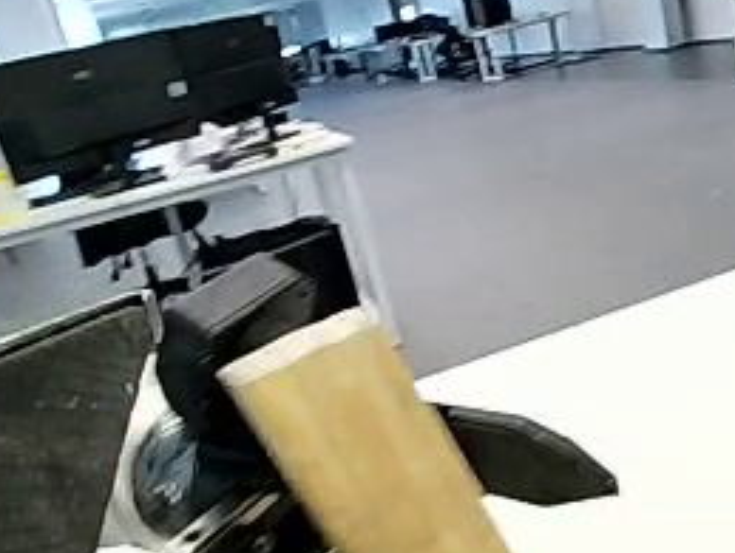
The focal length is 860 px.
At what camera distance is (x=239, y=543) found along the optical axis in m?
0.239

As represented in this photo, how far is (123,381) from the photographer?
0.098 m

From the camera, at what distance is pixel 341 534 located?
7.47 inches

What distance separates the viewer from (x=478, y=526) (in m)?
0.191

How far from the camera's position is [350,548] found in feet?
0.618

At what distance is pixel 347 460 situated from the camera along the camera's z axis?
7.33 inches

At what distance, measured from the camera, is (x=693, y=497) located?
48.8 centimetres

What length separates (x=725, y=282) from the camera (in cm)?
76.6
